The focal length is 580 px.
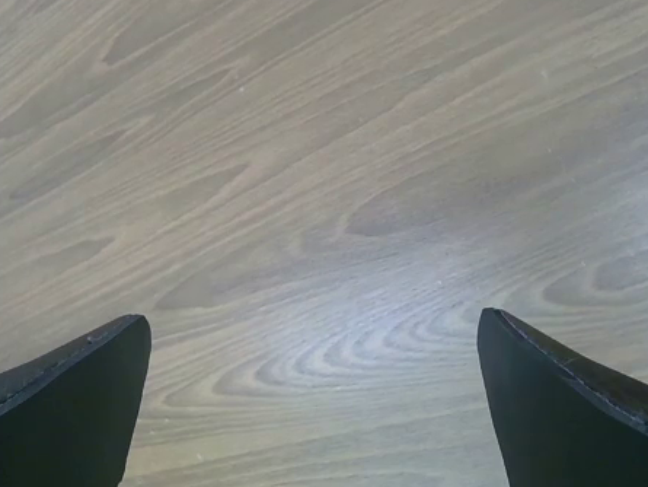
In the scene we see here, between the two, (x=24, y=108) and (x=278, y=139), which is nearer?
(x=278, y=139)

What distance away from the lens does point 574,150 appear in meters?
0.28

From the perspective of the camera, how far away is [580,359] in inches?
4.13

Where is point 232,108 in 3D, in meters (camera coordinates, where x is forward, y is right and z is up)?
(0.395, -0.063, 0.092)

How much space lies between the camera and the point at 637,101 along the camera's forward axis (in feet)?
0.87

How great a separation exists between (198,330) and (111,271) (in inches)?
3.94

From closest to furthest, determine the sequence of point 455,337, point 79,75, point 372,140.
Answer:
point 455,337 < point 372,140 < point 79,75

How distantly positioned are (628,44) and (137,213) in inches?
13.15

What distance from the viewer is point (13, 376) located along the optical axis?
0.10 m

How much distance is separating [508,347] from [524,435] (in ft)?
0.06

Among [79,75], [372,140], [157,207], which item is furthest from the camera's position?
[79,75]

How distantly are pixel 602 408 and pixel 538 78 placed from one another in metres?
0.24

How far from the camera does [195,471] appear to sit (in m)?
0.37

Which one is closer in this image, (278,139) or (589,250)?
(589,250)

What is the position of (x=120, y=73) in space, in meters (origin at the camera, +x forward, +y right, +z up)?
(0.461, -0.163, 0.135)

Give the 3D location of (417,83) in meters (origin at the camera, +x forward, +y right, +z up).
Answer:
(0.326, 0.053, 0.090)

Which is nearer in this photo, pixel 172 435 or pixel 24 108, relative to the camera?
pixel 172 435

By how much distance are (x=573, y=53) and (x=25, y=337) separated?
45.8cm

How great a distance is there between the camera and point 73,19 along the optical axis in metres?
0.51

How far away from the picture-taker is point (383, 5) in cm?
34.4

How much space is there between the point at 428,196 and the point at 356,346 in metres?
0.09

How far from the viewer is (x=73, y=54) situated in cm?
49.7

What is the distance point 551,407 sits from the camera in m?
0.10
